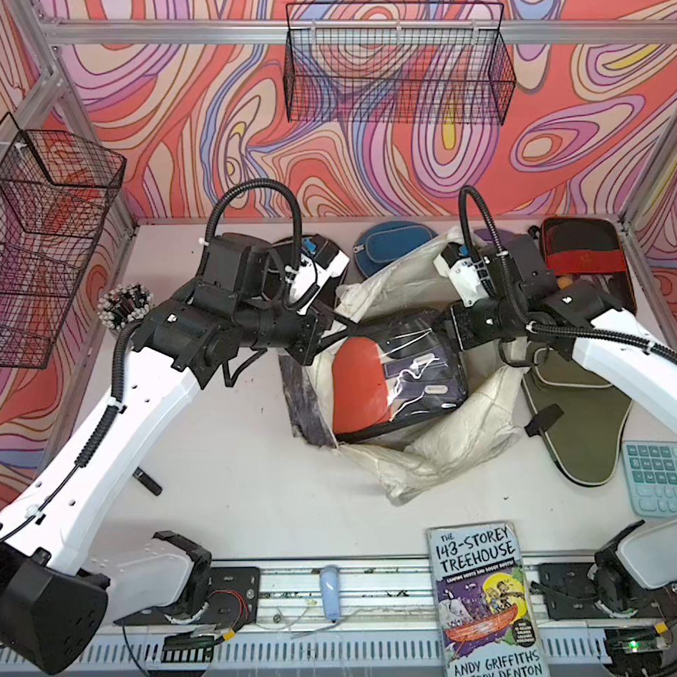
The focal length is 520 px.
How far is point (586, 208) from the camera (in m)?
1.262
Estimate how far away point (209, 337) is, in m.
0.496
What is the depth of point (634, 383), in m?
0.517
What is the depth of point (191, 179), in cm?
117.6
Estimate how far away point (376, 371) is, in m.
0.828
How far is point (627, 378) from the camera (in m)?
0.522
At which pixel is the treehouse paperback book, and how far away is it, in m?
(481, 570), 0.746 m
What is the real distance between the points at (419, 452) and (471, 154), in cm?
64.8
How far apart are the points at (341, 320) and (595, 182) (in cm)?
81.3
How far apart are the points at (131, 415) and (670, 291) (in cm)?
109.0
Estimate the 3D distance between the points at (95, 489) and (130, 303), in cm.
51.7
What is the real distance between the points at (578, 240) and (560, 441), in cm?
47.0
